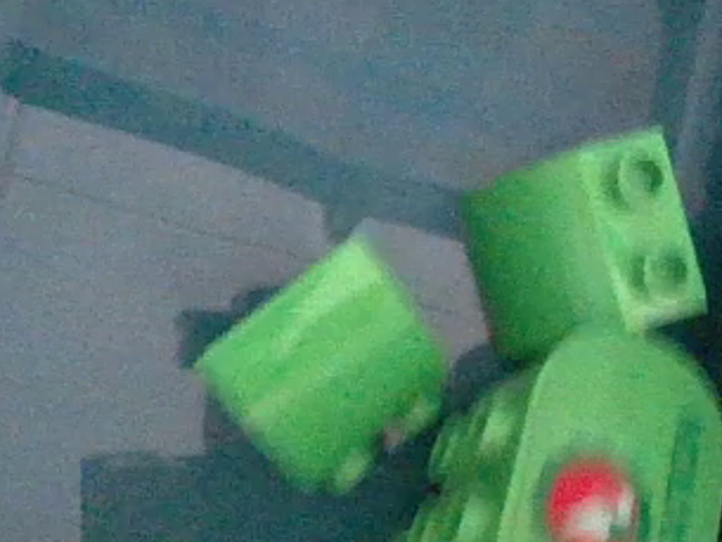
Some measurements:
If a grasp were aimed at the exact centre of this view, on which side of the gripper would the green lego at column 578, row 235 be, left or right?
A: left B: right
B: right
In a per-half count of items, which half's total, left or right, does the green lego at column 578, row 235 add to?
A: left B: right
B: right
